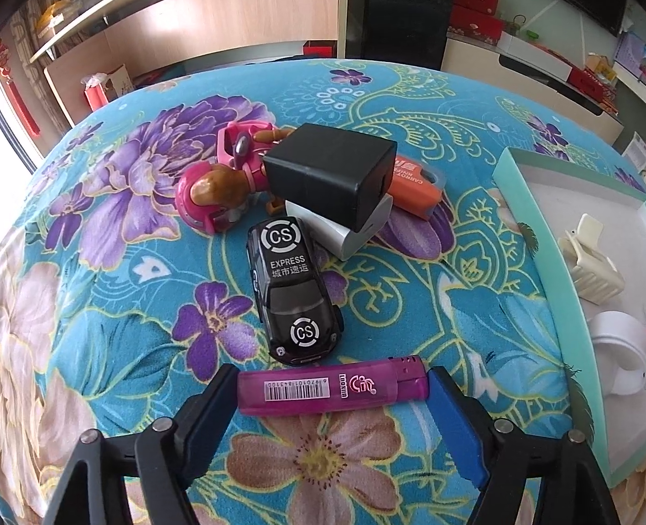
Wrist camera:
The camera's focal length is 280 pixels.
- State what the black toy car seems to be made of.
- It seems to be made of hard plastic or painted metal.
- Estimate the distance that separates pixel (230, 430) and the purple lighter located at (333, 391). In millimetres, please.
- 50 millimeters.
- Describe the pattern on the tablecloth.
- It has large purple, pink and beige flowers with yellow-green swirls on a blue background.
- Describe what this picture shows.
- A gripper's two jaws are around a purple-pink lighter on a floral tablecloth, with a black toy car, a black box, other small items and a light teal tray nearby.
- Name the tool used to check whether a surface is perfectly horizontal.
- A spirit level
